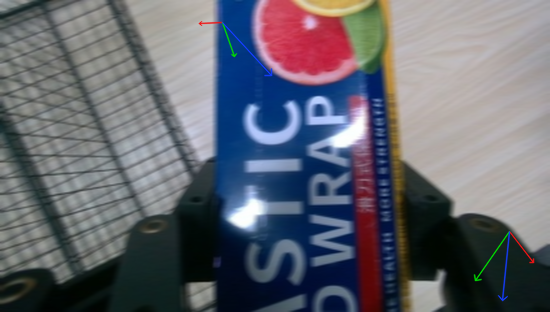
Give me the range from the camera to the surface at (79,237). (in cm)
28.2 cm
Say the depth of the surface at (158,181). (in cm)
29.1 cm
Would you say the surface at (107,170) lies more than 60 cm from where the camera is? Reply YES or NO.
NO
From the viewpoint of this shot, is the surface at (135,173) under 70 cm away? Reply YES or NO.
YES
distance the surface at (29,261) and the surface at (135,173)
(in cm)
13.4 cm
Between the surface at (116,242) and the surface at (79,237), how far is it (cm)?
3.6 cm
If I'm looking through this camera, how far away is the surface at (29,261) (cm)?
27.8 cm
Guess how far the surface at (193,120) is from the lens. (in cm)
29.6 cm
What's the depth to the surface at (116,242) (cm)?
28.5 cm
